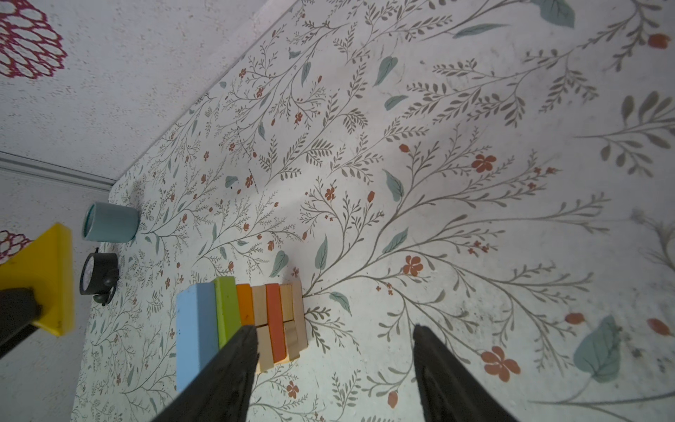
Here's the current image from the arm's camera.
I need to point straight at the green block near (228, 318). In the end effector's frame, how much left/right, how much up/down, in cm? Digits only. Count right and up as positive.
[-7.7, -6.0]

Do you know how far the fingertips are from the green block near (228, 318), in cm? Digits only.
11.4

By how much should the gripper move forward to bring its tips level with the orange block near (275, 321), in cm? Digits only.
8.1

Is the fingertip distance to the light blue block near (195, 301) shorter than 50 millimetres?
No.

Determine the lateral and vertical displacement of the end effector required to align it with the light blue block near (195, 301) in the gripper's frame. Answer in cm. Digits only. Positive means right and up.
[-9.7, -4.3]

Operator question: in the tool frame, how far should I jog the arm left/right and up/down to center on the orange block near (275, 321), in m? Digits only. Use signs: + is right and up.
[-0.051, -0.091]

